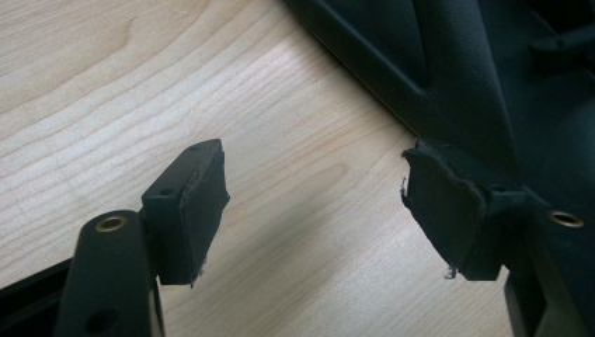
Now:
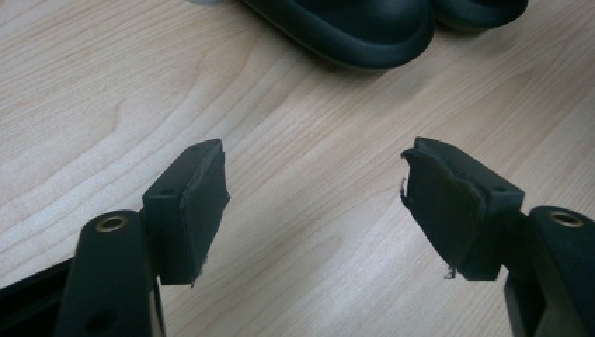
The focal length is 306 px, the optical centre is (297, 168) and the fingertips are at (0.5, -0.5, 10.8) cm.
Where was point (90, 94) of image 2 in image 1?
[103, 9]
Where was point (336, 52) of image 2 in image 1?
out of view
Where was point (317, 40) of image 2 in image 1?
out of view
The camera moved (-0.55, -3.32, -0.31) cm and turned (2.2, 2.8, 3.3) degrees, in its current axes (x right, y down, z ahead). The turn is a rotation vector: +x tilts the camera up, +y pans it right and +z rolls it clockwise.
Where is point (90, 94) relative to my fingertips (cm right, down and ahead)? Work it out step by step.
In image 1: (103, 9)
Lens distortion: small
With the camera's turn undone = (103, 9) rotated by (-2.2, -2.8, -3.3) degrees = (76, 31)
Parallax in y = 31 - 94 = -63 px
Pixels from centre = 31 - 168 = -137 px
Depth = (focal length * move down - pixels from centre * move ahead) / parallax = (306 * (-3.32) - (-137) * (-0.31)) / (-63) = (-1015.92 - 42.47) / (-63) = -1058.39 / (-63) = 16.8 cm
Right of the camera = (x - centre x) * depth / focal length = (90 - 297) * 16.8 / 306 = -11.4 cm
Down from the camera = (y - centre y) * depth / focal length = (94 - 168) * 16.8 / 306 = -4.1 cm
Offset = (right, down, depth) - fingertips = (-11.4, -4.1, 16.8) - (0.5, -0.5, 10.8) = (-11.9, -3.6, 6.0) cm
Would the fingertips close on that exact spot? no
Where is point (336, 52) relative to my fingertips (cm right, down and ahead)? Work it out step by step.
In image 1: out of view, so can't triangulate
Depth ≈ 16.6 cm
Right of the camera = (x - centre x) * depth / focal length = (336 - 297) * 16.6 / 306 = 2.1 cm
Down from the camera = (y - centre y) * depth / focal length = (52 - 168) * 16.6 / 306 = -6.3 cm
Offset = (right, down, depth) - fingertips = (2.1, -6.3, 16.6) - (0.5, -0.5, 10.8) = (1.6, -5.8, 5.8) cm
Would the fingertips close on that exact spot? no
